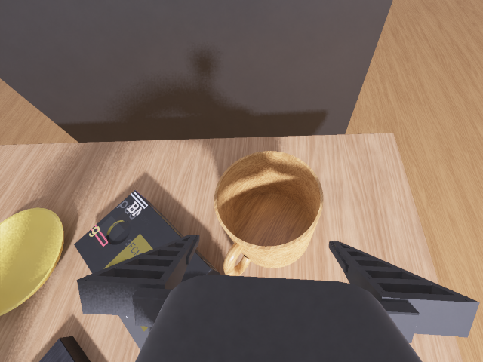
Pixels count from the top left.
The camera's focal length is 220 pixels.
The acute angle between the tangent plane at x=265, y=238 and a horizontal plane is 0 deg.
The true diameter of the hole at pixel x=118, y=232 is 31 mm.
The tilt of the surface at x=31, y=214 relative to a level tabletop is 52 deg.
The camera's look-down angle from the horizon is 59 deg.
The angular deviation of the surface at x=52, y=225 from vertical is 54 deg.
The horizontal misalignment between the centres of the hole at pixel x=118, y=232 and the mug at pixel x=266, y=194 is 184 mm.
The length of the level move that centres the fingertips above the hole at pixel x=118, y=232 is 186 mm.
